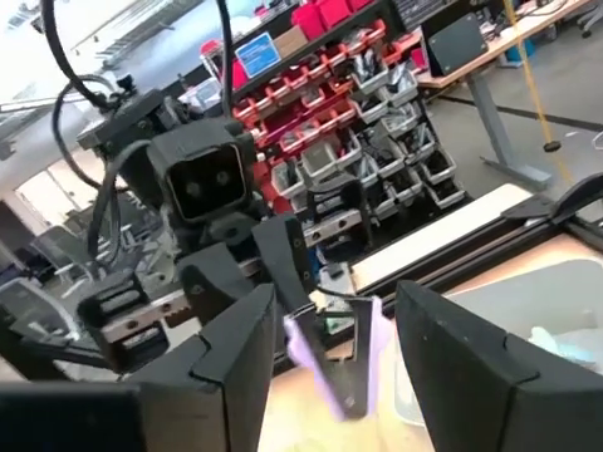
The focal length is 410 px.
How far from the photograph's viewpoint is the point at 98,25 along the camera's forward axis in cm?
416.3

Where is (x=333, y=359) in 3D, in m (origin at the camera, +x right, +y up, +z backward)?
(0.014, -0.059, -0.178)

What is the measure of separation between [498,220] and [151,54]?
481.9cm

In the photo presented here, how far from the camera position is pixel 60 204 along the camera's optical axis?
169.88 inches

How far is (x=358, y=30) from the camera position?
1.900 meters

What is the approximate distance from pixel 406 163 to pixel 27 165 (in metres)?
4.154

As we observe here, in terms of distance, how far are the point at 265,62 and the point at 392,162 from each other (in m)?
0.801

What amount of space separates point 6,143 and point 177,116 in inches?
197.83

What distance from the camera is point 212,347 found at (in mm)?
68

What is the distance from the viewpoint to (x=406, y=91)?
1943 millimetres

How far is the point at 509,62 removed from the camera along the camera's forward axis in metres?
4.051

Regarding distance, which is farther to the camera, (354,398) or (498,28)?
(498,28)

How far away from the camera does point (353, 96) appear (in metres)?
1.998

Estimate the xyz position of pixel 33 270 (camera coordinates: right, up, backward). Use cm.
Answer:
(-283.1, -47.0, -421.5)

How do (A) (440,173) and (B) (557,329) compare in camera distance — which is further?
(A) (440,173)

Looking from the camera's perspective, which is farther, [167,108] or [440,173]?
[440,173]

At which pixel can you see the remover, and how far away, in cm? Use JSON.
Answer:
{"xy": [331, 352], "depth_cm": 18.0}

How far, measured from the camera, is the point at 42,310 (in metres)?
3.056
